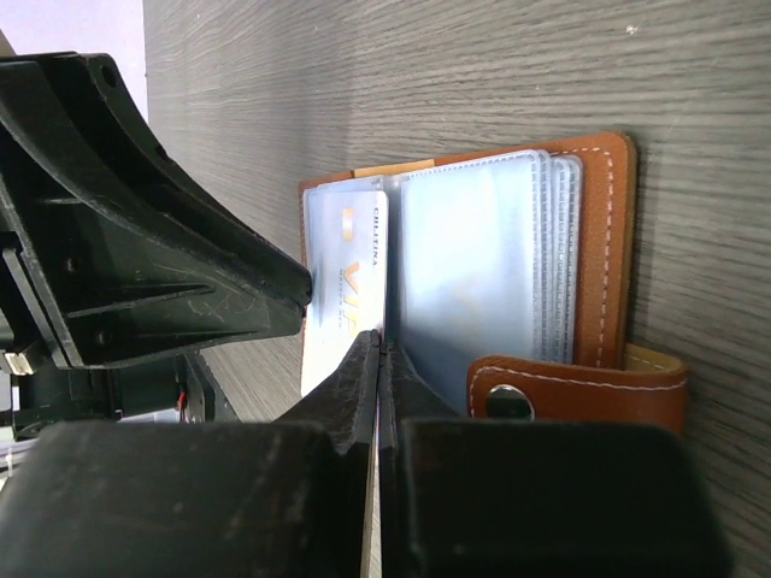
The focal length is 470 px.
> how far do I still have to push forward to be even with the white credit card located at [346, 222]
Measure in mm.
43 mm
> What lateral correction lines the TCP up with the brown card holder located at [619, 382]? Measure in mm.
Right by 43 mm
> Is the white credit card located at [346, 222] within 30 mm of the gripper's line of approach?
Yep
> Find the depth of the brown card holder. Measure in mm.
80 mm
